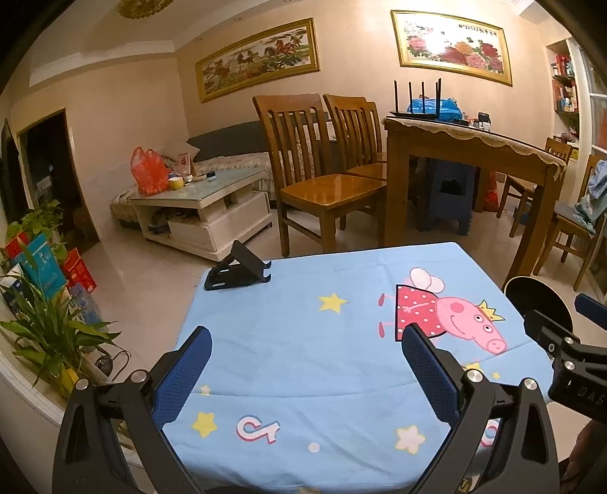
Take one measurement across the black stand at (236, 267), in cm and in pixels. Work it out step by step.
Real size ≈ 9.1 cm
Edge pixels: (233, 242), (239, 286)
Size in pixels = √((239 - 233)² + (286 - 242)²) = 44 px
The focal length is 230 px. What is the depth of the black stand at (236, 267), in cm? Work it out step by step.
Distance from the camera = focal length · real size / size in pixels = 230 · 9.1 / 44 = 47.6 cm
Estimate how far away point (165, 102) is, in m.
2.419
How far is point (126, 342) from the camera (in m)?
0.893
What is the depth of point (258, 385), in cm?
28.0
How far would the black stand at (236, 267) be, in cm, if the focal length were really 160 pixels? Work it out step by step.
Distance from the camera = focal length · real size / size in pixels = 160 · 9.1 / 44 = 33.1 cm
